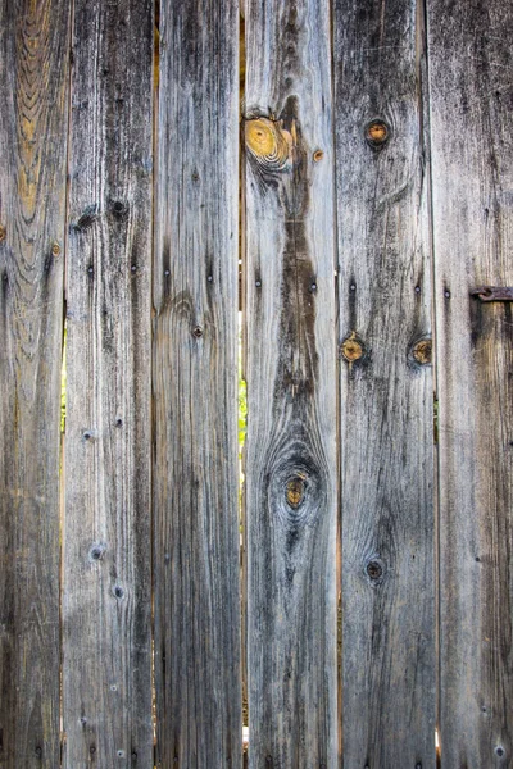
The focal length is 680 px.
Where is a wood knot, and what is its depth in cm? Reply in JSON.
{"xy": [267, 142], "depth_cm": 100.9}
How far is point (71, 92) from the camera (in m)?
1.04
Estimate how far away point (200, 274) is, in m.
1.01
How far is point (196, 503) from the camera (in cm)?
99.6
